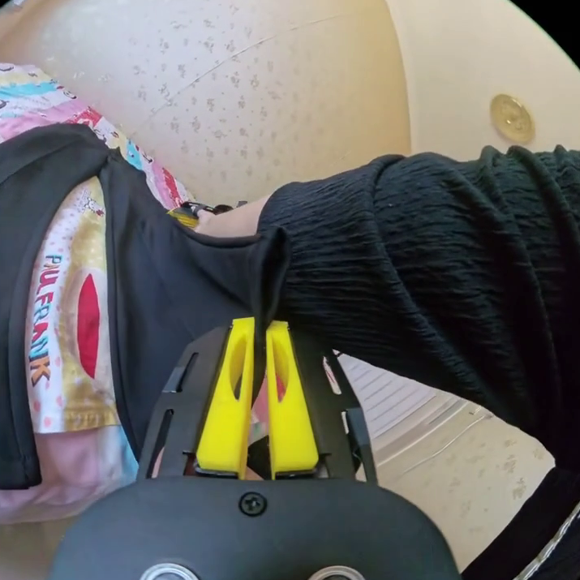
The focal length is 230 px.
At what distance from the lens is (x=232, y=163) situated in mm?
1758

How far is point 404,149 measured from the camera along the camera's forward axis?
8.066ft

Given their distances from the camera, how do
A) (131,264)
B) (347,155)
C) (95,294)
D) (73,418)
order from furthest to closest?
(347,155), (131,264), (95,294), (73,418)

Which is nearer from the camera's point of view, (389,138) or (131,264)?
(131,264)

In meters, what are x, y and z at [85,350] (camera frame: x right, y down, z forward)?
(-0.244, 0.064, 0.199)

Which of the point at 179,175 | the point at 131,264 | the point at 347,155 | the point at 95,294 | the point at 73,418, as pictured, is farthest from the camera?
the point at 347,155

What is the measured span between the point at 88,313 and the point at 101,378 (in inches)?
3.81

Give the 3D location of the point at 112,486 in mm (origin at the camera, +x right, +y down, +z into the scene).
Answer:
(-193, 209, 139)

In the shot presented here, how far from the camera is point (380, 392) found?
246.7 centimetres

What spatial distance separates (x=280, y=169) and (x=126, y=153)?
1.378 m

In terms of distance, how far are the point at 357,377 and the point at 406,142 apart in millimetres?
2943

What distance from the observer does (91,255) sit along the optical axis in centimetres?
30.7

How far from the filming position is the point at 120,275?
1.105ft

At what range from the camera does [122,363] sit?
0.239 metres

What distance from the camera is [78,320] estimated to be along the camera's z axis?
21.1cm

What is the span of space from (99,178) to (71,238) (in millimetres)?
376

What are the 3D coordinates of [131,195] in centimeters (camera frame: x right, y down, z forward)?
(-50.0, -33.3, 61.3)

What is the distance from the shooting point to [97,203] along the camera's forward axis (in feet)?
1.392

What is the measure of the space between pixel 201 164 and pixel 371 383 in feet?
9.299

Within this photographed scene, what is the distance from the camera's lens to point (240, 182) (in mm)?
1923

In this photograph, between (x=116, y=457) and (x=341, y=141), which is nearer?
(x=116, y=457)

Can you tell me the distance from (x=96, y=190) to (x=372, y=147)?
266.8 centimetres
